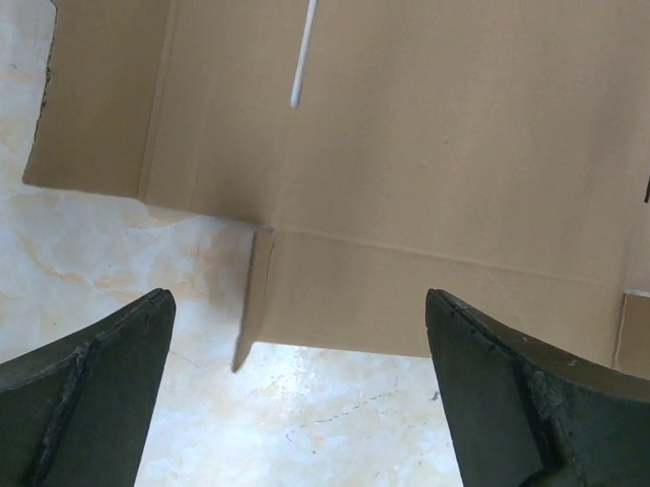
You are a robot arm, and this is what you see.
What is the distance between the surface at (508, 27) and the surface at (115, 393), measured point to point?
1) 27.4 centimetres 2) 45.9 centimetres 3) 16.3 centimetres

1

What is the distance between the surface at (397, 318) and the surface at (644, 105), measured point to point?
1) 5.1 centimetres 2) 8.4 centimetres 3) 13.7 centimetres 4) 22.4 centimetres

4

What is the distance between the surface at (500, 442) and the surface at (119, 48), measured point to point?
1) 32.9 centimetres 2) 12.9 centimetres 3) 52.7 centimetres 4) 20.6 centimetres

4

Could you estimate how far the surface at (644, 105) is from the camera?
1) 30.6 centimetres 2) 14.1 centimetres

1

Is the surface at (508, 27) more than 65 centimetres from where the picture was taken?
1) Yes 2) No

2

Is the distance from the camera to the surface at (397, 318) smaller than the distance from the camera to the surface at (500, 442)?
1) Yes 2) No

2

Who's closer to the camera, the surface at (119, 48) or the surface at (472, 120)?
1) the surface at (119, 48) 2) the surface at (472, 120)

1

